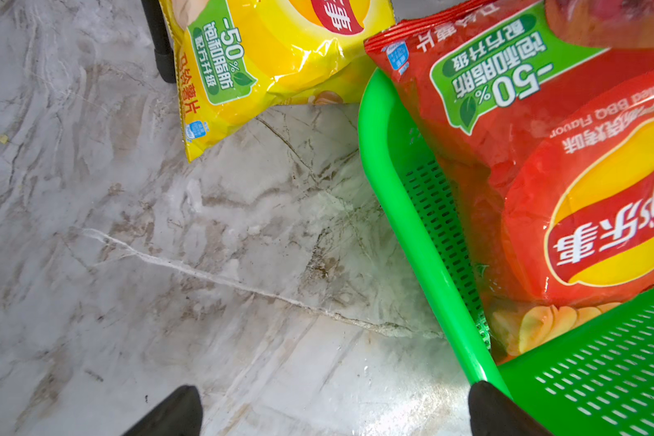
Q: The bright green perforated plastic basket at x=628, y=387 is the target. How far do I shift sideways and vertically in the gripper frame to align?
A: 190 mm right and 72 mm down
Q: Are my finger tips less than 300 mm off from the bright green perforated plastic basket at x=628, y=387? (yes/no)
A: yes
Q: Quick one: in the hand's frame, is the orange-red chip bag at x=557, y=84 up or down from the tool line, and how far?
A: 90 mm up
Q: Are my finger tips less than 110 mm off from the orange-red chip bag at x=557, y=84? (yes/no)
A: no
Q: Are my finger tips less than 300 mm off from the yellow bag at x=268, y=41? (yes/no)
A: yes
